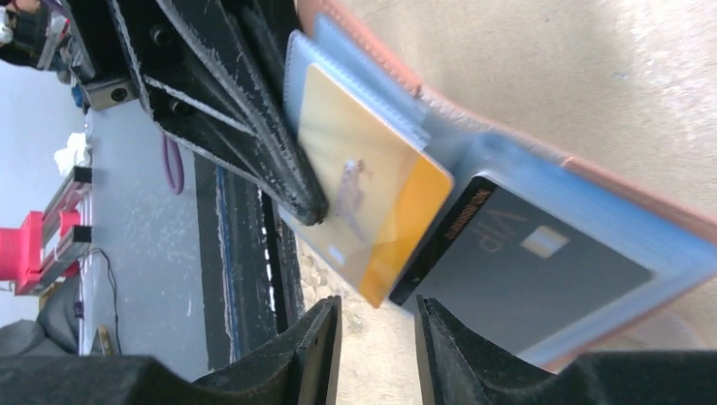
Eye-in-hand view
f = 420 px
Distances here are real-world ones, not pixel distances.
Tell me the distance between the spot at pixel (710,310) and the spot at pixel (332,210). 140 mm.
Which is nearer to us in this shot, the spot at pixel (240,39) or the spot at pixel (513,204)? The spot at pixel (513,204).
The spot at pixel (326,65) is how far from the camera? 120 mm.
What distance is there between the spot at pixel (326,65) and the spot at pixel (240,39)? 33 mm.
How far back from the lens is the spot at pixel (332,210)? 152 mm.
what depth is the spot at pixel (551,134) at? 189 mm.
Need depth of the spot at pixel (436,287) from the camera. 143 mm.
